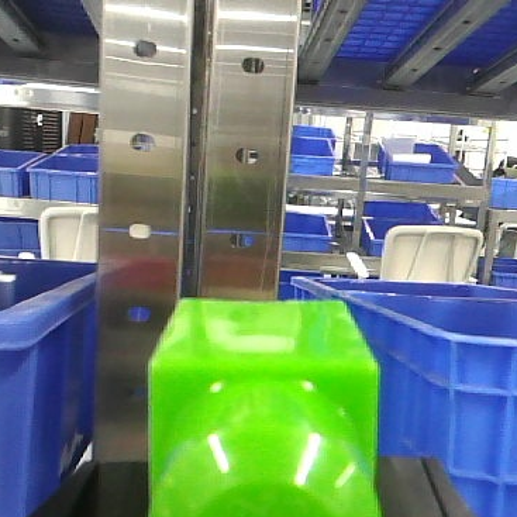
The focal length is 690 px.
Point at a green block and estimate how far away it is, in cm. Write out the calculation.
Pixel: (264, 407)
Edge pixels: (148, 487), (376, 487)
Size in the image = 376 - 148 = 228 px
Physical size ≈ 2.8 cm
Distance from the camera = focal length * physical size / size in the image = 690 * 2.8 / 228 = 8.5 cm
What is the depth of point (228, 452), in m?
0.080
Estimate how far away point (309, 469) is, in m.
0.080
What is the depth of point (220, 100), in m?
0.382
